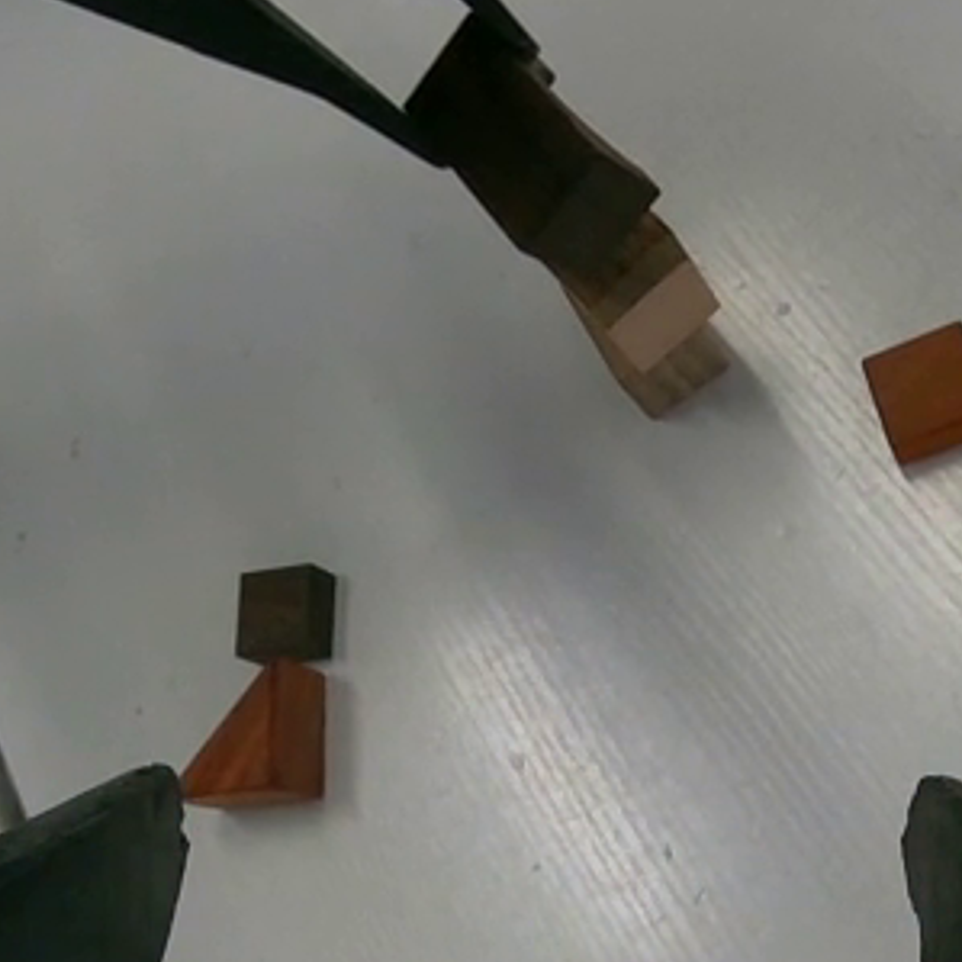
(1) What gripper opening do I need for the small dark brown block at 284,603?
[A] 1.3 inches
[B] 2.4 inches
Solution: A
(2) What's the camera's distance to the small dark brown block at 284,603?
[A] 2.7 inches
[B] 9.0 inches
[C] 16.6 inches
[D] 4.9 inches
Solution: C
